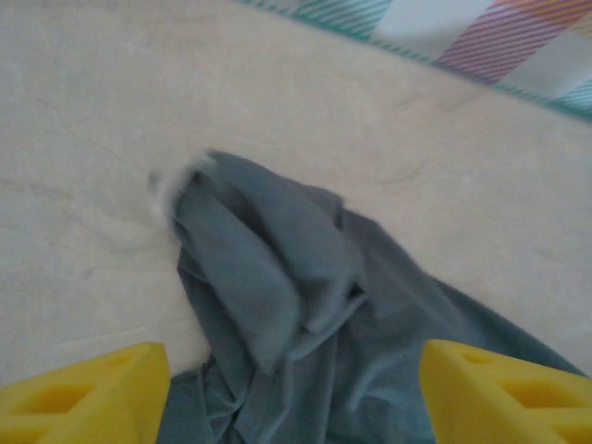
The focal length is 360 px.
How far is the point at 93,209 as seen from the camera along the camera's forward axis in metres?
0.285

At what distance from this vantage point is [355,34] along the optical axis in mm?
404

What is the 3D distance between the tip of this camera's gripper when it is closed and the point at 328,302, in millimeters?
167

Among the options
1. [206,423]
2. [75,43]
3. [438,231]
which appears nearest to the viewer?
[206,423]

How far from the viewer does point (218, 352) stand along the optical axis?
0.267 meters

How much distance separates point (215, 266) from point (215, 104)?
0.160 metres

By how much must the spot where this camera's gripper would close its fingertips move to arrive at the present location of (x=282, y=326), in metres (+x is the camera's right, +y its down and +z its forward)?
(-0.006, 0.037, 0.161)

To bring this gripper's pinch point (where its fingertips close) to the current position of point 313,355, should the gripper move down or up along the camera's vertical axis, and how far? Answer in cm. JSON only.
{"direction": "down", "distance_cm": 6.7}

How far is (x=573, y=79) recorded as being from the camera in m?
0.425

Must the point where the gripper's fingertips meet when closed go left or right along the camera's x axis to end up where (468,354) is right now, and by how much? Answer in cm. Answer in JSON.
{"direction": "right", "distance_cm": 3.9}

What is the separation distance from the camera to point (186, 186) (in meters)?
0.267

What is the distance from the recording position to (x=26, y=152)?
0.922ft

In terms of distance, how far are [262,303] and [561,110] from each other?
465 mm

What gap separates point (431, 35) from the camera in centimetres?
39.2

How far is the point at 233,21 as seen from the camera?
0.354 m

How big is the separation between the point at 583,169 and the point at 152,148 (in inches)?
19.25

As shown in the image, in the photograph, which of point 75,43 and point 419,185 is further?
point 419,185

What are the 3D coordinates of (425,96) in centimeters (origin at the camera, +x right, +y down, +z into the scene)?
(14.8, -13.9, 39.7)

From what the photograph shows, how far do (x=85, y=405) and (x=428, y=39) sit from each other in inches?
17.77

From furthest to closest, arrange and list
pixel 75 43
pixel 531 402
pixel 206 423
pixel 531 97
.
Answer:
1. pixel 531 97
2. pixel 75 43
3. pixel 206 423
4. pixel 531 402

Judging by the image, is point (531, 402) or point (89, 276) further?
point (89, 276)

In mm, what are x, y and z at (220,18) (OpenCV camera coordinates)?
(-68, -200, 352)

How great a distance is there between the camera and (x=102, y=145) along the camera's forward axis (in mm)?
297

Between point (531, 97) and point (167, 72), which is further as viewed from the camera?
point (531, 97)

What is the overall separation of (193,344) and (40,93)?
0.781ft

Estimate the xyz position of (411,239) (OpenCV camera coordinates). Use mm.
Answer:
(117, 15, 353)

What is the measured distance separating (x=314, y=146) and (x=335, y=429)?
0.242m
